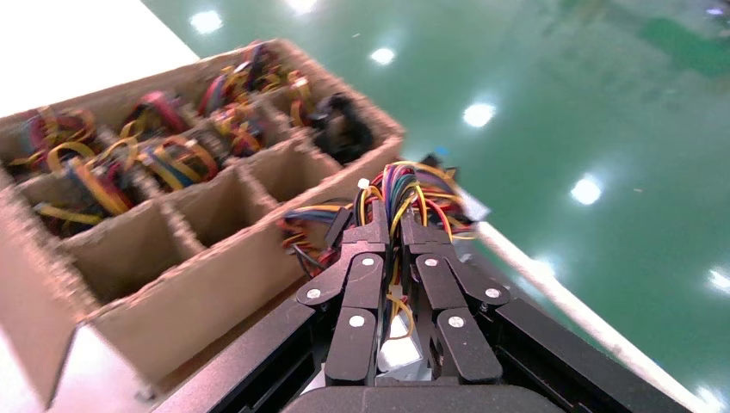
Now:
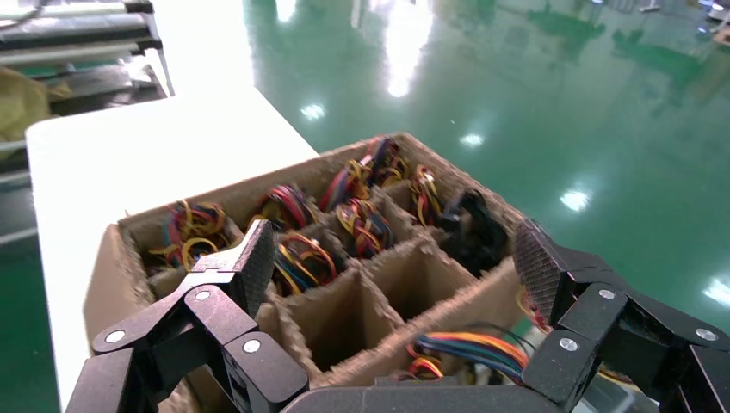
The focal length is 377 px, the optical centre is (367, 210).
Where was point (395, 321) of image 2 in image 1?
[272, 205]
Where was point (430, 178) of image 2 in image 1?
[305, 83]
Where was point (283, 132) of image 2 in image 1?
[165, 43]
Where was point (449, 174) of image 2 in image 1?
[324, 79]
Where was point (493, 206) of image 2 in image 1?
[360, 109]
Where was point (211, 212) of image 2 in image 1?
[79, 119]
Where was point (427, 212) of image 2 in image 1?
[303, 115]
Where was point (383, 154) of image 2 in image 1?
[260, 61]
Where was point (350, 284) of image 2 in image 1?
[231, 179]
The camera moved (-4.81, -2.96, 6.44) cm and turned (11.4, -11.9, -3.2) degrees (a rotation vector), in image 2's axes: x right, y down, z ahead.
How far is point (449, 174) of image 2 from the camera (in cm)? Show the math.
Match in image 1: (324, 79)
Lens distortion: small
Corrected for the turn = (324, 79) rotated by (-11.4, 11.9, 3.2) degrees = (408, 159)
Disparity in x = 408 - 449 = -41 px
Pixels from centre = 408 - 367 = 41 px
Depth = (focal length · move right - pixels from centre · move ahead) / disparity = (377 · (-4.81) - 41 · 6.44) / (-41) = (-1813.37 - 264.04) / (-41) = -2077.41 / (-41) = 50.7 cm
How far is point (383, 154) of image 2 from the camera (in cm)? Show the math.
Match in image 1: (260, 61)
Lens distortion: small
Corrected for the turn = (260, 61) rotated by (-11.4, 11.9, 3.2) degrees = (350, 143)
Disparity in x = 350 - 383 = -33 px
Pixels from centre = 350 - 367 = -17 px
Depth = (focal length · move right - pixels from centre · move ahead) / disparity = (377 · (-4.81) - (-17) · 6.44) / (-33) = (-1813.37 - (-109.48)) / (-33) = -1703.89 / (-33) = 51.6 cm
